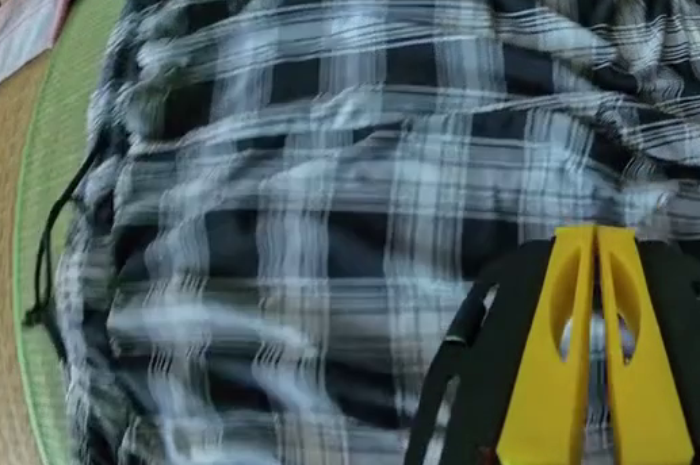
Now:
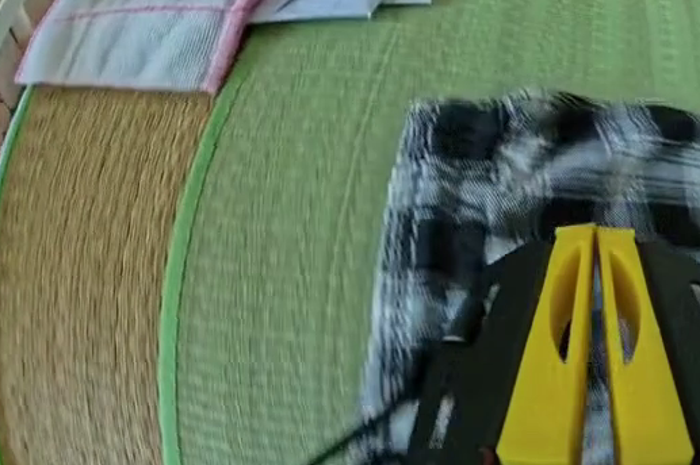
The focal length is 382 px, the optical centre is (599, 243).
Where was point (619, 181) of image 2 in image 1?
out of view
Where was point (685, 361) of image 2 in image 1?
on the gripper
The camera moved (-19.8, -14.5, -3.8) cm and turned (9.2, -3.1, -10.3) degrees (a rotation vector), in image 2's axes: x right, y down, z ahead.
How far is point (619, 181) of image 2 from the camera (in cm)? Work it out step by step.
In image 1: out of view, so can't triangulate
Depth by eye ≈ 23.0 cm
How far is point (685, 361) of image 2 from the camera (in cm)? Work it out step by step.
In image 1: it moves with the camera, so can't triangulate
Depth by eye ≈ 7.9 cm
